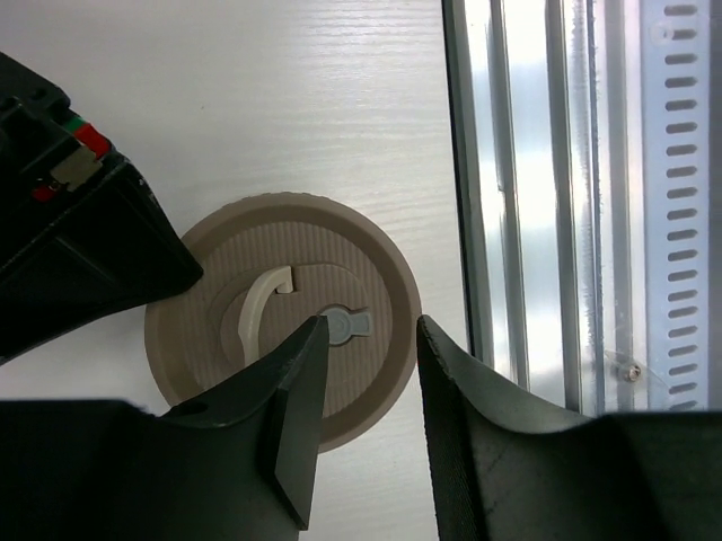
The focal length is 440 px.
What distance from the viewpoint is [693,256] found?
23.2cm

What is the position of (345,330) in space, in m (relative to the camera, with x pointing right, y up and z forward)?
(-0.009, -0.025, 0.189)

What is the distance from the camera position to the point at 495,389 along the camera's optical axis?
0.09 meters

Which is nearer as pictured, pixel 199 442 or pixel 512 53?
pixel 199 442

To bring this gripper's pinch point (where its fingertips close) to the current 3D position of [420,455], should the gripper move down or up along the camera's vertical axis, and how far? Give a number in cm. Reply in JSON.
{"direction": "down", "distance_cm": 7.5}

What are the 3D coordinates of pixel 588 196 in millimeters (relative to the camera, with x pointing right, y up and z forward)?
(110, 37, 218)

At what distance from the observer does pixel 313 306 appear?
0.18 m

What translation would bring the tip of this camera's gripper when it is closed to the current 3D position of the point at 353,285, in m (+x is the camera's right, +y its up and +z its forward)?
(-0.006, 0.013, 0.037)

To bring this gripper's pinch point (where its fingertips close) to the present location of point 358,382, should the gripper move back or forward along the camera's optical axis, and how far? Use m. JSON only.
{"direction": "forward", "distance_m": 0.047}

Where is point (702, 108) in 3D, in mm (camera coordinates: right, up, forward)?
(172, 83, 223)

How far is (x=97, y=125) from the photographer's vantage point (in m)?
0.17

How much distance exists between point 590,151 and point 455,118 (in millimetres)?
71

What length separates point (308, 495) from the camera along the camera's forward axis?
0.11m

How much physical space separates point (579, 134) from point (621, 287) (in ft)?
0.27

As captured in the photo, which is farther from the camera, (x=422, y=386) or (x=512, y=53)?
(x=512, y=53)

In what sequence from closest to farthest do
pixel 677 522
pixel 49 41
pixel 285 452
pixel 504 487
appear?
pixel 677 522, pixel 504 487, pixel 285 452, pixel 49 41

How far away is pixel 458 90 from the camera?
0.662 ft

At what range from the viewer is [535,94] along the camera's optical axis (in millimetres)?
207

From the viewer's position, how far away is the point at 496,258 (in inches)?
8.49

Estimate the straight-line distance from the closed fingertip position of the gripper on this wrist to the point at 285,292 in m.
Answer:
0.05

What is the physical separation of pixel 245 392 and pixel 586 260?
196 millimetres

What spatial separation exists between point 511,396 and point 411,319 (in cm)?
11.4

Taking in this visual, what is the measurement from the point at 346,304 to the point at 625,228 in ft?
0.49

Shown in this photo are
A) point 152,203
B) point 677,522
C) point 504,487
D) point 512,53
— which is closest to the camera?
point 677,522

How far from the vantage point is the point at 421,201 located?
0.20 metres

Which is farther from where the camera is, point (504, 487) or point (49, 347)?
point (49, 347)

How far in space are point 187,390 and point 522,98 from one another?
198 mm
